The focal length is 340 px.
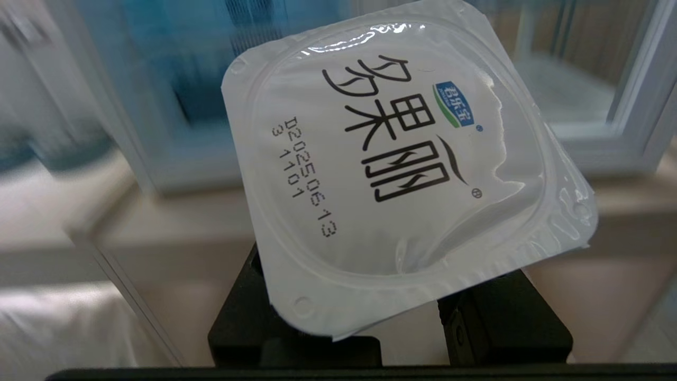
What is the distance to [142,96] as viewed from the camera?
0.507 m

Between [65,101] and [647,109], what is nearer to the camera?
[647,109]

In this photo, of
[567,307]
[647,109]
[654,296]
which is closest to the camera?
[647,109]

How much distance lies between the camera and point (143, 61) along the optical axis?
1.676ft

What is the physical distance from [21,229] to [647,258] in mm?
908

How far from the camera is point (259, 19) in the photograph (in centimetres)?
61.0

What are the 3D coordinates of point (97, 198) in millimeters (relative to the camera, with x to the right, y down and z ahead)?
(-359, 11, 511)

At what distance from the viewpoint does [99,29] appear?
43.1cm

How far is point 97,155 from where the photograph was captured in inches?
26.26

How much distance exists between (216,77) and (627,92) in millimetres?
597

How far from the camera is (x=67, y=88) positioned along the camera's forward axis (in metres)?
0.669

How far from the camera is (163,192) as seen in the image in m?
0.556

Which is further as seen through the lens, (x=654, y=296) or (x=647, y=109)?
(x=654, y=296)

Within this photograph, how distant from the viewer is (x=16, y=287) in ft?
1.744

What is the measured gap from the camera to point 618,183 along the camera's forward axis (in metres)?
0.471

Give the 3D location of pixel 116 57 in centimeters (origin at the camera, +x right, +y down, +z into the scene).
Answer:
(-29.7, -17.7, 45.8)

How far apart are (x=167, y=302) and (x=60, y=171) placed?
0.317 meters

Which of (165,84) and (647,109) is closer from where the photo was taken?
(647,109)

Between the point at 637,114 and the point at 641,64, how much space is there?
2.25 inches

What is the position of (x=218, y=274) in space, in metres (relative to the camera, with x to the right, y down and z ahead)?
(-0.177, 0.121, 0.503)

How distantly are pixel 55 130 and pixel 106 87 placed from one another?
44.5cm

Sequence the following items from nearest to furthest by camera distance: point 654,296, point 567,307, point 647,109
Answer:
point 647,109, point 654,296, point 567,307

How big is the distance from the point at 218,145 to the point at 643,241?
625 millimetres
